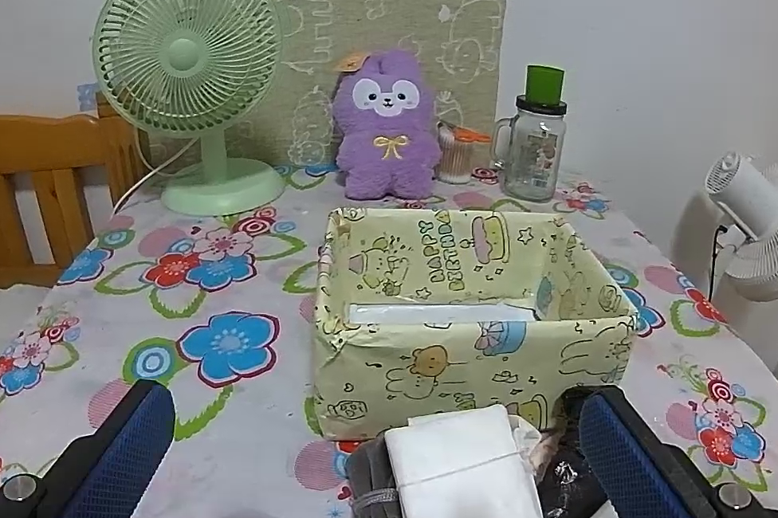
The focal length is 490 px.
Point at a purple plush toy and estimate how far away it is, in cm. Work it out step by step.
Location: (390, 150)
Endpoints: (340, 128), (435, 122)
Size in the image = sqrt((435 - 340)^2 + (128 - 122)^2) = 95 px
Real size ≈ 13.2 cm
Distance from the camera = focal length * real size / size in the image = 490 * 13.2 / 95 = 68.1 cm
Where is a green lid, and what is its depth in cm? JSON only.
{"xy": [544, 81], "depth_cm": 61.0}
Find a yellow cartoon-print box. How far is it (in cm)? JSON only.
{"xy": [380, 376], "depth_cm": 27.0}
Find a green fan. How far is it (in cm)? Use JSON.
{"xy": [186, 41], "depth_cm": 45.9}
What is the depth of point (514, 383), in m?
0.282
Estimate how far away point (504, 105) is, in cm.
75.8
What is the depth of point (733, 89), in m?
0.753
